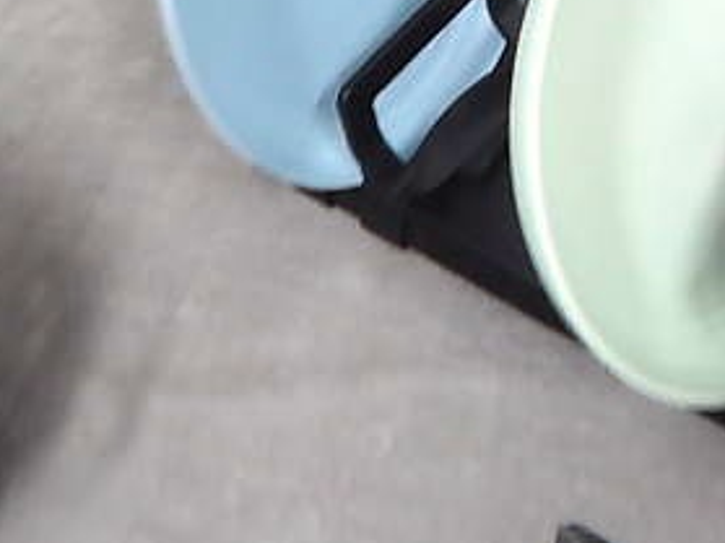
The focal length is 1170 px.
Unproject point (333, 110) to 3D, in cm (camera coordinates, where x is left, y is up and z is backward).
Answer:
(1.2, 6.9, -50.9)

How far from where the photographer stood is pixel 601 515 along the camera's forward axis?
0.436 m

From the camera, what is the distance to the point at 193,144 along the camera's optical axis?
0.575 m

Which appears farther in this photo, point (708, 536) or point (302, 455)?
point (302, 455)

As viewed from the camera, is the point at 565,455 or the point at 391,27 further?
the point at 391,27

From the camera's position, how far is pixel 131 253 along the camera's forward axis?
54.0cm

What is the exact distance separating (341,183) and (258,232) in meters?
0.056

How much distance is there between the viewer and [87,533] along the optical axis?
45.6 centimetres

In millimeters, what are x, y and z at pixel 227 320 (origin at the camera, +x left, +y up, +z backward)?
(59, -22, -509)

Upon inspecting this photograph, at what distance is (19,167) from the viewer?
0.584 meters

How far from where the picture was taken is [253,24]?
0.468 meters

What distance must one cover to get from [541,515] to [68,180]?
28.4 centimetres

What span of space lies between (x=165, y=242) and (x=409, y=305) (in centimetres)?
12.1

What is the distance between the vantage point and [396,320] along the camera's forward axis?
0.497 meters

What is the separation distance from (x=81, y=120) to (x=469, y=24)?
0.203m

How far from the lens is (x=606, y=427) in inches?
17.96

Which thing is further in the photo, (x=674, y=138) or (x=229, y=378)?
(x=229, y=378)

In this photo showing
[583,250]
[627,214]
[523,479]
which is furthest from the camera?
[523,479]

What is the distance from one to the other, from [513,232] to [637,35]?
4.81 inches

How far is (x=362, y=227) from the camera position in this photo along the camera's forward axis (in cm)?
52.7

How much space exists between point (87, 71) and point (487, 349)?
0.277m

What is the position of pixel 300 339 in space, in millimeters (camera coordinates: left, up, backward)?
(26, -29, -498)

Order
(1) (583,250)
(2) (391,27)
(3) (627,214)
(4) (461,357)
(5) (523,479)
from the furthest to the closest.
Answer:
(2) (391,27), (4) (461,357), (5) (523,479), (3) (627,214), (1) (583,250)
